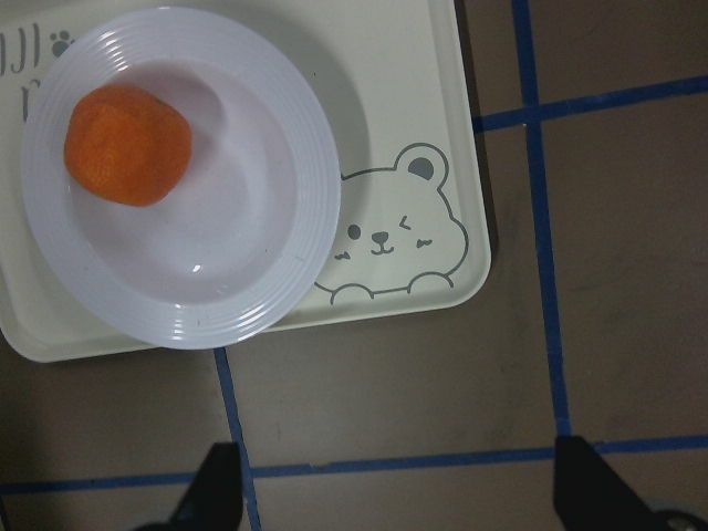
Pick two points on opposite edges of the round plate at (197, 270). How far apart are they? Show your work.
Real size ~ 22.7 cm
Opposite edges: (22, 178), (339, 178)
Size in pixels = 339 - 22 = 317 px
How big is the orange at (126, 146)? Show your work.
Real size ~ 7.2 cm
Opposite edges: (106, 198), (148, 92)
Size in pixels = sqrt((148 - 106)**2 + (198 - 92)**2) = 114 px
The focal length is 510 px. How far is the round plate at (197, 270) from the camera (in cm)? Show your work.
Depth = focal length * real size / size in pixels = 510 * 22.7 / 317 = 36.5 cm
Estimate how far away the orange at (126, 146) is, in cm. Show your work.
Depth = focal length * real size / size in pixels = 510 * 7.2 / 114 = 32.2 cm
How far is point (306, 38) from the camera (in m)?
0.338
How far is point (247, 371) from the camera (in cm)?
39.0
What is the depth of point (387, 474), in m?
0.389
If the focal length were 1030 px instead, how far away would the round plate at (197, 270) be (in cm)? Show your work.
Depth = focal length * real size / size in pixels = 1030 * 22.7 / 317 = 73.8 cm
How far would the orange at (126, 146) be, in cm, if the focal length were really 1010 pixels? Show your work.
Depth = focal length * real size / size in pixels = 1010 * 7.2 / 114 = 63.8 cm
